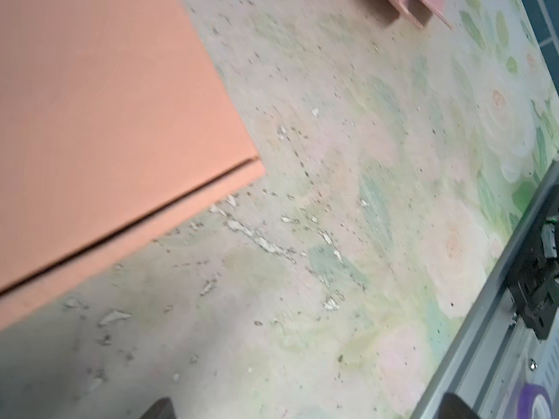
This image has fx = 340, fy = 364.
Side offset from my fingertips to the brown cardboard box located at (41, 130)? Roughly is fine.
Answer:
From here, 3 inches to the left.
